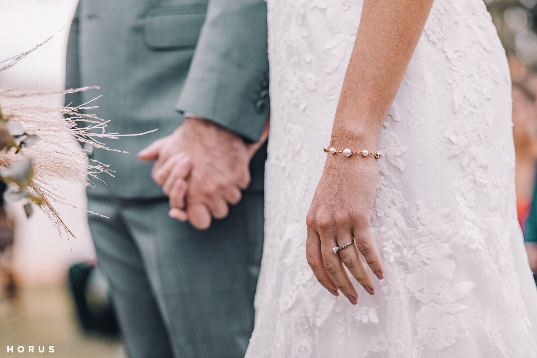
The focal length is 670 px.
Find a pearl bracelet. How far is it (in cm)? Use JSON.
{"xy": [350, 152], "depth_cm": 68.8}
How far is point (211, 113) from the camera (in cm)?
93.3
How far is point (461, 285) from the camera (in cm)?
69.9
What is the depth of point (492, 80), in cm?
76.2
